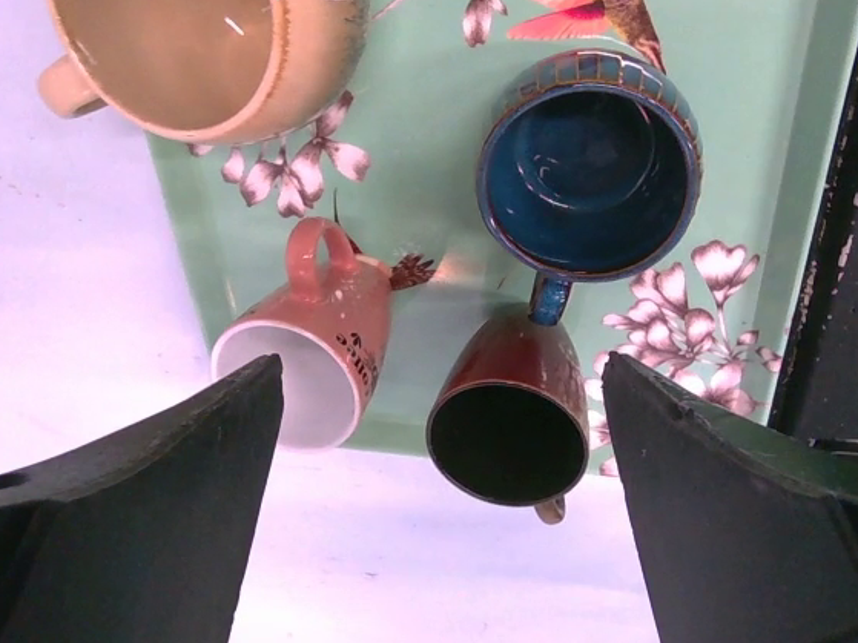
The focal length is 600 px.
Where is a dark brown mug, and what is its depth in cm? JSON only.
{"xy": [508, 421], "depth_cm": 28.7}
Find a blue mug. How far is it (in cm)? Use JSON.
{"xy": [590, 160], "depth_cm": 26.8}
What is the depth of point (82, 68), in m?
0.202
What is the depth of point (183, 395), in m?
0.403
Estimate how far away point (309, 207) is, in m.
0.311
